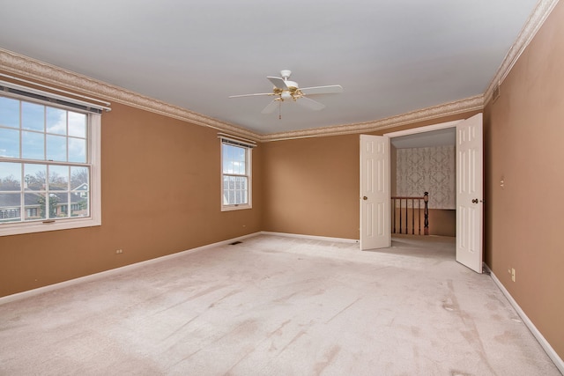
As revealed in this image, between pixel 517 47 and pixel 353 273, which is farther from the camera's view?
pixel 353 273

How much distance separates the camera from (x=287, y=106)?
14.9 feet

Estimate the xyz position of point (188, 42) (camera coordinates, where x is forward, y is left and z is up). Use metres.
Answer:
(2.57, 0.88, 1.37)

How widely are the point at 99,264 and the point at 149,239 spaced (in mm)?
757

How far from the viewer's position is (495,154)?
341cm

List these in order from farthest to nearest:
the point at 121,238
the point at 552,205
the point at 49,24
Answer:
the point at 121,238 > the point at 49,24 > the point at 552,205

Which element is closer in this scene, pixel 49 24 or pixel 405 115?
pixel 49 24

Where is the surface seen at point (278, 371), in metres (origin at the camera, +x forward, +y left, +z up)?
(1.75, 0.02, -1.17)

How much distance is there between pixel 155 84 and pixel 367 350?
3.79 metres

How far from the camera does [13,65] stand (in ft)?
9.32

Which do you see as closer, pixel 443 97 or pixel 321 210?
pixel 443 97

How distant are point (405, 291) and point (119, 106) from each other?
173 inches

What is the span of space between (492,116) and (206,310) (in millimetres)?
4180

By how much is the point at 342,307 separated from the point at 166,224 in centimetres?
312

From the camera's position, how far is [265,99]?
164 inches

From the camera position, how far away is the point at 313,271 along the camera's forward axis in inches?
151

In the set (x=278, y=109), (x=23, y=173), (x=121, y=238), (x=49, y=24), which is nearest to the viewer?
(x=49, y=24)

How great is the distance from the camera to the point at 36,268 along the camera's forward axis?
299 cm

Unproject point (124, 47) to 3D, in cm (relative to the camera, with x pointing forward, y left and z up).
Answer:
(269, 155, 138)

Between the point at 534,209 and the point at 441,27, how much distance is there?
1697 millimetres

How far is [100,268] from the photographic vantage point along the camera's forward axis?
3559 millimetres

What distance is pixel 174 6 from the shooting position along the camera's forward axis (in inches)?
81.5

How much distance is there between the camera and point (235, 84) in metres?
3.54
